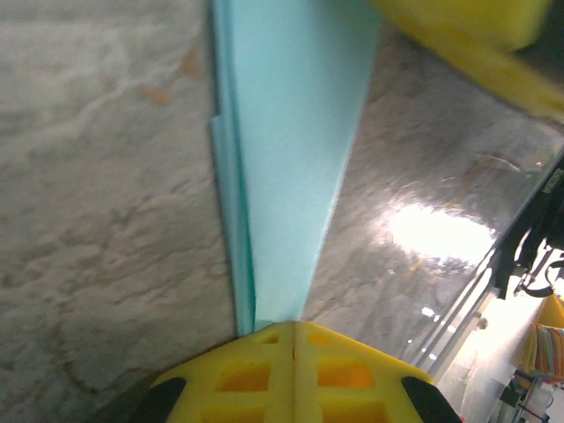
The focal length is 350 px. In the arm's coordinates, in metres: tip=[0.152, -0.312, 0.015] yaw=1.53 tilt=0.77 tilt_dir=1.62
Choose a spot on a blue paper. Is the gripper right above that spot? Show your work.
Blue paper: pixel (291, 159)
Going straight down, the gripper lands at: (282, 335)
Offset right in the picture ~ 0.001 m
Offset up in the picture ~ 0.050 m
Picture right, in the arm's axes = (cos(yaw), sin(yaw)) = (cos(1.53), sin(1.53)) = (0.041, 0.999)
Picture up, in the arm's axes = (-sin(yaw), cos(yaw)) = (-0.999, 0.041)
Move = offset right * picture right + offset up * picture up = 0.001 * (0.041, 0.999) + 0.050 * (-0.999, 0.041) = (-0.050, 0.003) m
Target = tip + move = (0.152, -0.312) + (-0.050, 0.003) = (0.102, -0.309) m
Distance to move = sqrt((-0.050)**2 + 0.003**2) = 0.050 m
Lined up (within 0.02 m)? 0.050 >= 0.02, so no
